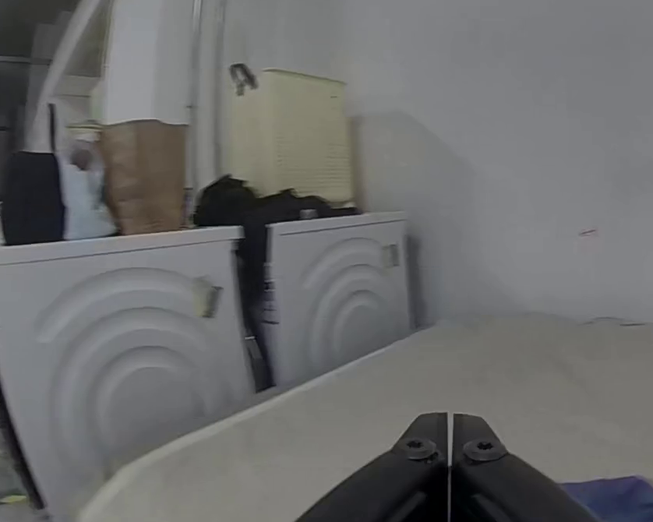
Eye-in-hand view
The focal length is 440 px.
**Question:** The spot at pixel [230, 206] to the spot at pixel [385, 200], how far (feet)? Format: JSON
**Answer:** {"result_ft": 2.1}

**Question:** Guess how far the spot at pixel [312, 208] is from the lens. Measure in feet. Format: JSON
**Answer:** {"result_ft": 4.1}

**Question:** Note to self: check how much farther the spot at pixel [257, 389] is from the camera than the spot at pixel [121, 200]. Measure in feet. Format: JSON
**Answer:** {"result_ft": 0.6}

